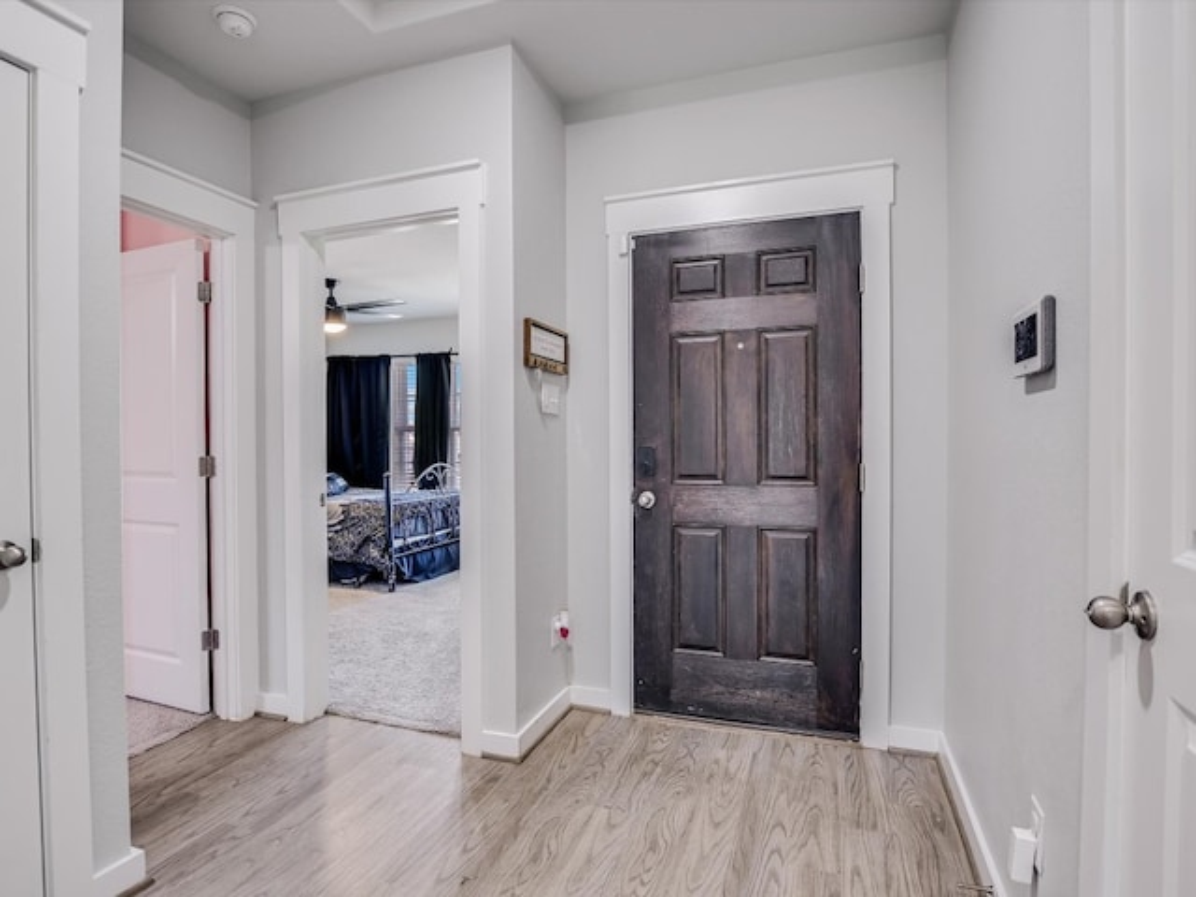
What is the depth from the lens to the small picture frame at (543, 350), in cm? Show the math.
Edge pixels: (525, 318), (567, 375)
Real size across the view ≈ 27.9 cm
Size in the image = √((567 - 525)² + (375 - 318)²) = 71 px
Focal length ≈ 650 px
Distance = focal length · real size / size in the image = 650 · 27.9 / 71 = 255.4 cm
